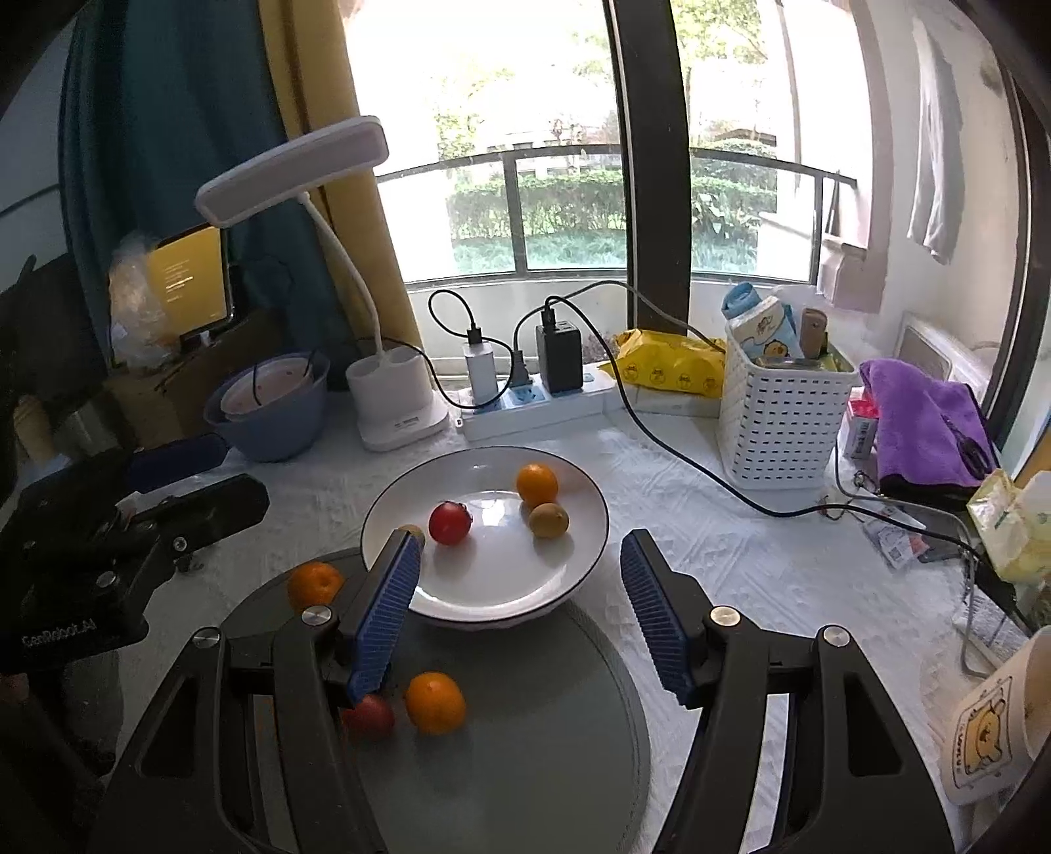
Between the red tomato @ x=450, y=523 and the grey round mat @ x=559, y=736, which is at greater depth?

the red tomato

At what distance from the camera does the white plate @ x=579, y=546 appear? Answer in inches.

10.7 inches

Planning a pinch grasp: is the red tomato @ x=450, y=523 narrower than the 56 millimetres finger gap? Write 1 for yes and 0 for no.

1

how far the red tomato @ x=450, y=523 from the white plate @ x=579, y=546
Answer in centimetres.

9.2 centimetres

